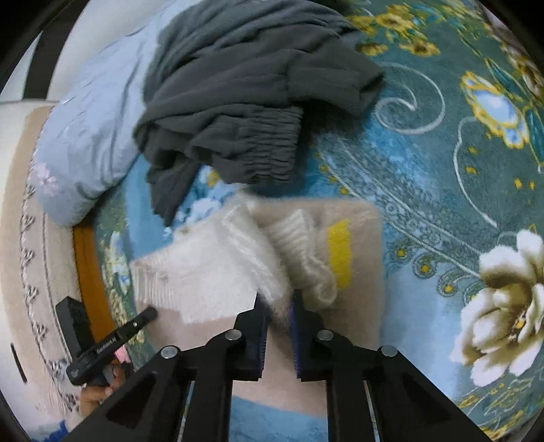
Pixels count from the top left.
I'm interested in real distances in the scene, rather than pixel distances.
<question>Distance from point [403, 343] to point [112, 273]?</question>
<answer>Around 82.0 centimeters.</answer>
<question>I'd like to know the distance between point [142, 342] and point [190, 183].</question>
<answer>roughly 52.2 centimeters</answer>
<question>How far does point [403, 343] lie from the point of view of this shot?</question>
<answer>14.1 centimeters or so.</answer>
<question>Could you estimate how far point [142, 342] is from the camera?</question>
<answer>48.1 centimeters.</answer>
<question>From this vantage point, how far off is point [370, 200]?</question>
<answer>It's roughly 15.4 centimeters from the lens.</answer>
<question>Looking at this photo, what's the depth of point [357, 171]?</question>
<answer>The camera is 15.5 centimeters from point [357, 171].</answer>
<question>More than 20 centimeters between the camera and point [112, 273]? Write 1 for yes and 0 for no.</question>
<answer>1</answer>
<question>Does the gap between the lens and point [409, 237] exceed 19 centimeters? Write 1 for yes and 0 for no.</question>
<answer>0</answer>
